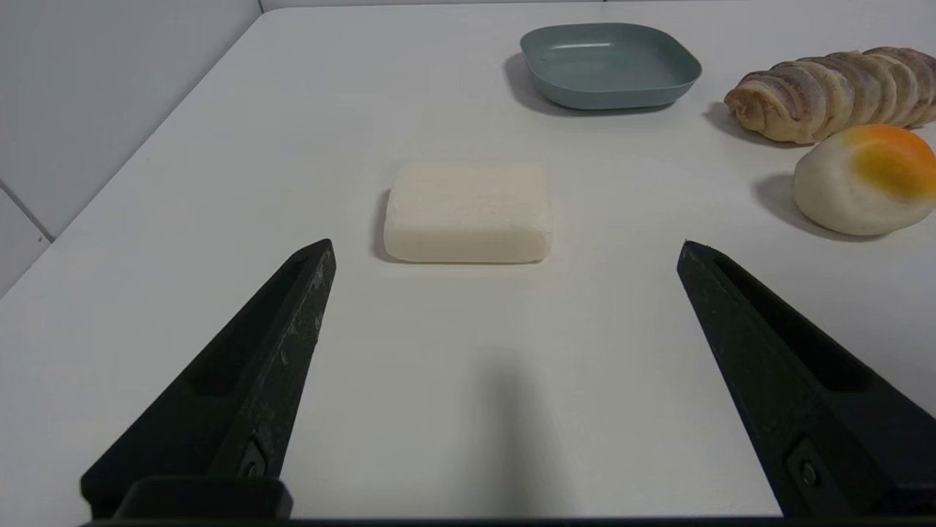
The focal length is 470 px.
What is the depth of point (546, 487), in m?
0.168
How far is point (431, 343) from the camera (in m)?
0.212
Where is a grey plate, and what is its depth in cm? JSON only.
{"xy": [605, 66], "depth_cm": 40.7}
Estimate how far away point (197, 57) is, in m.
0.416
